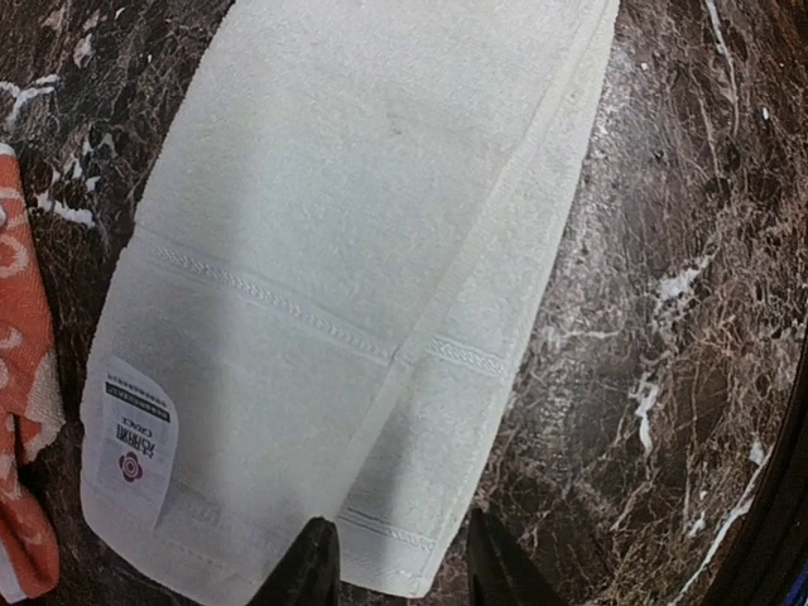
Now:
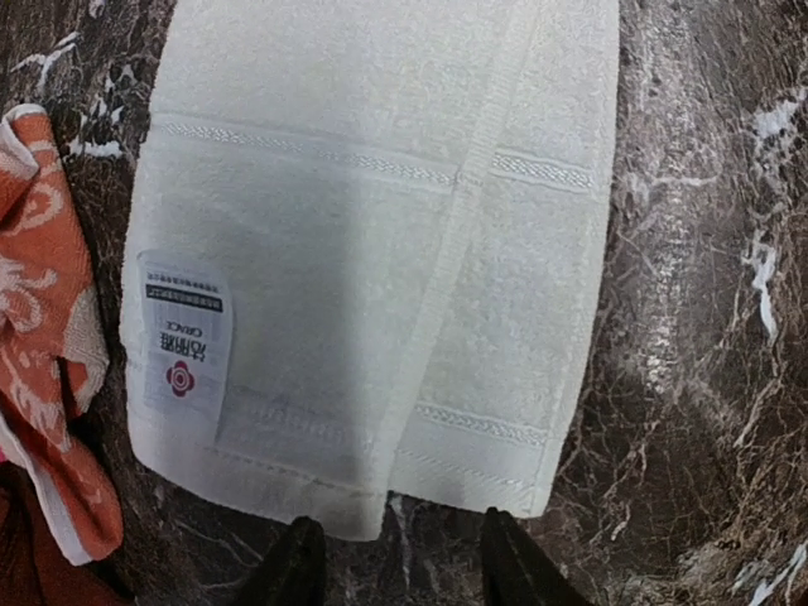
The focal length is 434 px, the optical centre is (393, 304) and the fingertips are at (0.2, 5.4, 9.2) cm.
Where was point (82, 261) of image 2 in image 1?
[45, 324]
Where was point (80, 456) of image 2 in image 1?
[27, 504]
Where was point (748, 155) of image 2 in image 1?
[647, 314]
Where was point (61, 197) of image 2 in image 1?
[26, 254]
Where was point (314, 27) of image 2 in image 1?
[301, 182]
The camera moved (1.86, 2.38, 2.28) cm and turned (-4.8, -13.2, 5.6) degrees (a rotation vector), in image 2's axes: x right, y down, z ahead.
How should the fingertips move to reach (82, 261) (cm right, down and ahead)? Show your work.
Same point in image 1: (45, 324)
Lens distortion: too large to triangulate
Depth by eye: about 13.9 cm
Right of the camera: about -12.2 cm
Down from the camera: about -1.7 cm
From the fingertips = (right, down, depth) - fingertips = (-12.2, -1.7, 13.9) - (0.2, 5.4, 9.2) = (-12.4, -7.1, 4.7) cm
If I closed now, would that point be between the fingertips? no
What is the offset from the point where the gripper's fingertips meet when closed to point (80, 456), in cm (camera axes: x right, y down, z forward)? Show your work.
Same point in image 1: (27, 504)
Lens distortion: too large to triangulate
Depth by eye: about 15.1 cm
Right of the camera: about -14.1 cm
Down from the camera: about 6.8 cm
From the fingertips = (right, down, depth) - fingertips = (-14.1, 6.8, 15.1) - (0.2, 5.4, 9.2) = (-14.3, 1.4, 5.9) cm
If I closed now, would that point be between the fingertips? no
